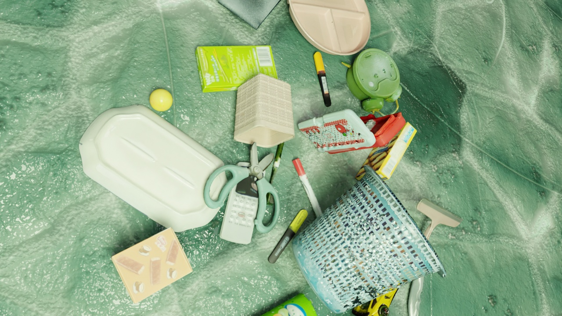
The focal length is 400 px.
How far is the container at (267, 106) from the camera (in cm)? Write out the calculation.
Opposite edges: (263, 74), (263, 147)
Real span across the line of sight ≈ 13.8 cm
Span in the image = 147 - 74 = 73 px
Depth = focal length * real span / span in the image = 400 * 13.8 / 73 = 75.6 cm
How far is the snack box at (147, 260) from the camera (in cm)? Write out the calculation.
Opposite edges: (122, 280), (183, 249)
Real span across the line of sight ≈ 10.7 cm
Span in the image = sqrt((183 - 122)^2 + (280 - 249)^2) = 68 px
Depth = focal length * real span / span in the image = 400 * 10.7 / 68 = 62.9 cm
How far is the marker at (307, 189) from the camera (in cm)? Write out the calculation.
Opposite edges: (295, 157), (320, 215)
Real span across the line of sight ≈ 12.7 cm
Span in the image = sqrt((320 - 295)^2 + (215 - 157)^2) = 63 px
Depth = focal length * real span / span in the image = 400 * 12.7 / 63 = 80.6 cm
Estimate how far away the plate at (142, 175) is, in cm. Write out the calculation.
Opposite edges: (89, 125), (217, 212)
Real span across the line of sight ≈ 26.8 cm
Span in the image = sqrt((217 - 89)^2 + (212 - 125)^2) = 155 px
Depth = focal length * real span / span in the image = 400 * 26.8 / 155 = 69.2 cm
